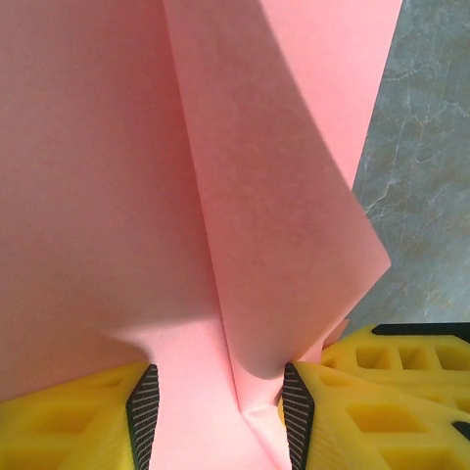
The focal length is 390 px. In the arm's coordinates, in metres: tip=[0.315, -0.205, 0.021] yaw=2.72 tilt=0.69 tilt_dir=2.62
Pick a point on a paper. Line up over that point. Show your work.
Paper: pixel (73, 196)
Where the gripper would land: (194, 353)
Gap right in the image ≈ -0.021 m
Gap up in the image ≈ 0.051 m
Image right, in the arm's axes = (cos(yaw), sin(yaw)) = (cos(2.72), sin(2.72)) = (-0.912, 0.409)
Image up, in the arm's axes = (-sin(yaw), cos(yaw)) = (-0.409, -0.912)
Move = gap right × image right + gap up × image up = -0.021 × (-0.912, 0.409) + 0.051 × (-0.409, -0.912) = (-0.002, -0.055) m
Goal = tip + move = (0.315, -0.205) + (-0.002, -0.055) = (0.313, -0.260) m
Distance to move = √((-0.002)² + (-0.055)²) = 0.055 m
Lined up before the move (within 0.02 m)? 0.055 ≥ 0.02, so no
